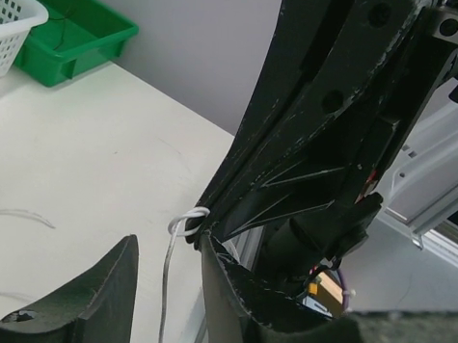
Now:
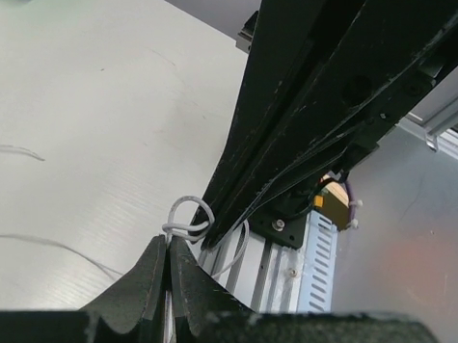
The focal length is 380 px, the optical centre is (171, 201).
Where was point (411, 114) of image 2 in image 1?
[395, 211]
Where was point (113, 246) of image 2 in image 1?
hidden
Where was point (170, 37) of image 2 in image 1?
[177, 130]
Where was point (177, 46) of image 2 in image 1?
[184, 138]
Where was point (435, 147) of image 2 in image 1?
[420, 245]
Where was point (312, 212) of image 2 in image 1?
[308, 298]
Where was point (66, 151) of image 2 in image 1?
[76, 222]
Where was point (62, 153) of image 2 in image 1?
[73, 224]
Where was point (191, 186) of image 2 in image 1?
[192, 264]
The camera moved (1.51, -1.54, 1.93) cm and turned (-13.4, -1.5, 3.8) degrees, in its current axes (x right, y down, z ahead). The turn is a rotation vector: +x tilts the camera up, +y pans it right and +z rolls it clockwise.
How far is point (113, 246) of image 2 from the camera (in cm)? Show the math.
Same point in image 1: hidden, so can't triangulate
Depth by eye ≈ 35.1 cm
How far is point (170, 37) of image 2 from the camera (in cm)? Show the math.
Same point in image 1: (177, 130)
Lens distortion: small
Without the rotation = (177, 130) rotated by (13.4, 1.5, -3.8) degrees = (180, 31)
Parallax in x = 180 - 170 = 10 px
Pixels from centre = 180 - 171 = 9 px
Depth = (focal length * move right - pixels from centre * move ahead) / parallax = (380 * 1.51 - 9 * 1.93) / 10 = (573.8 - 17.37) / 10 = 556.43 / 10 = 55.6 cm
